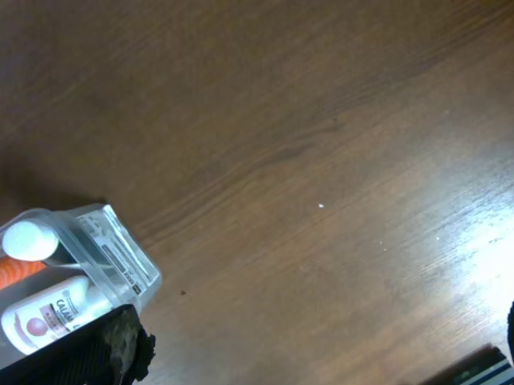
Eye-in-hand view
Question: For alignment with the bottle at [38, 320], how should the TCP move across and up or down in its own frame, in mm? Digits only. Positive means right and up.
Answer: -281, -195

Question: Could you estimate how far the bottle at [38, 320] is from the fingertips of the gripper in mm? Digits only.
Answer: 397

